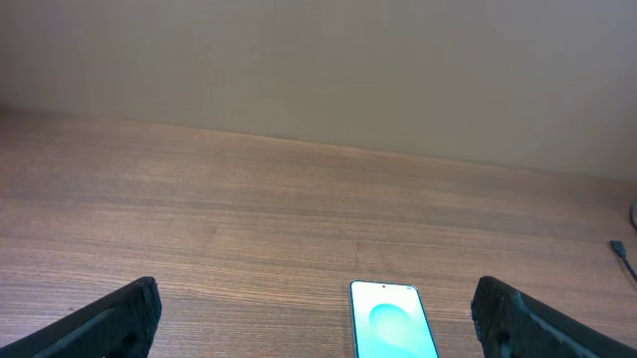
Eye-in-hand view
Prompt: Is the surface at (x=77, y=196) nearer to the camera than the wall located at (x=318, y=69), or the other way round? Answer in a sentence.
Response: Checking the wall located at (x=318, y=69) against the surface at (x=77, y=196), the one with less depth is the surface at (x=77, y=196).

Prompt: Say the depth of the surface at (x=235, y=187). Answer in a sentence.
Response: The camera sees the surface at (x=235, y=187) at a depth of 45.0 cm.

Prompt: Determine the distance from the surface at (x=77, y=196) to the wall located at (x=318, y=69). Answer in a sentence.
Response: From the surface at (x=77, y=196) to the wall located at (x=318, y=69) it is 40.0 cm.

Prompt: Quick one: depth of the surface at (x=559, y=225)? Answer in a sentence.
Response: From the look of it, the surface at (x=559, y=225) is 48.9 cm from the camera.

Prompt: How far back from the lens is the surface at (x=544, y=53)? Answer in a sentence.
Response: The surface at (x=544, y=53) is at a depth of 55.2 cm.

